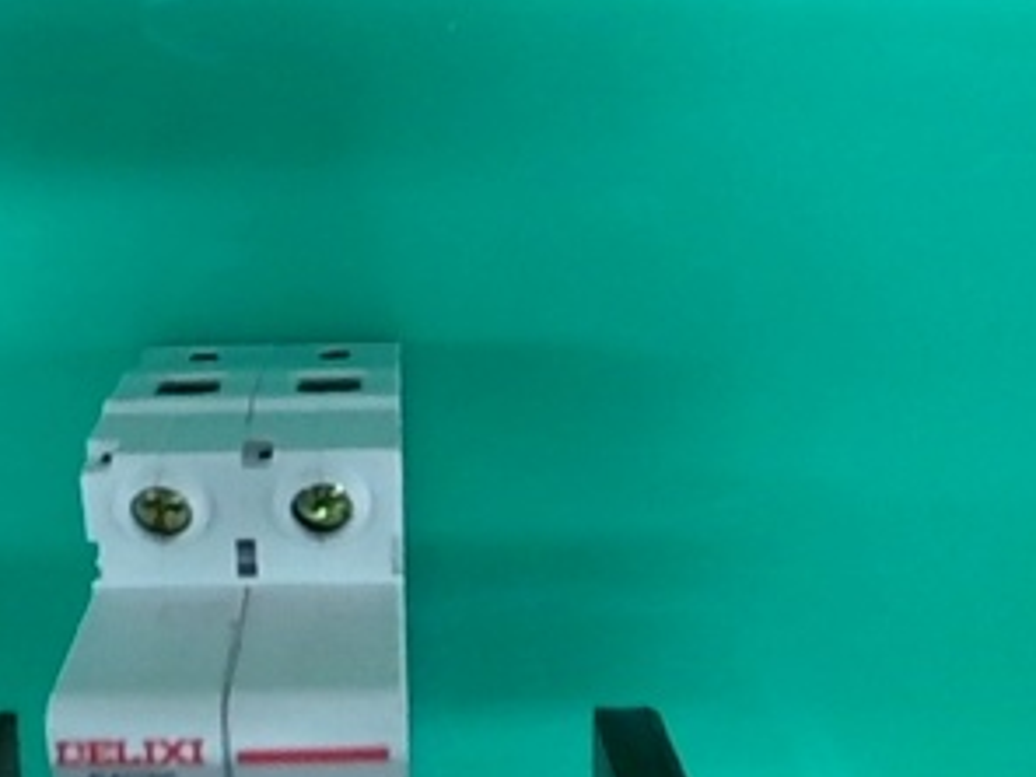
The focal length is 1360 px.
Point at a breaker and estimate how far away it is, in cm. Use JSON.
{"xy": [232, 684], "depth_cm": 13.8}
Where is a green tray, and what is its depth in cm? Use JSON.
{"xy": [918, 211], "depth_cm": 18.4}
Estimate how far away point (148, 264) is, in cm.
18.6
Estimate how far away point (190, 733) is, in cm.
13.4
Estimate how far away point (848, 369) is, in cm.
19.0
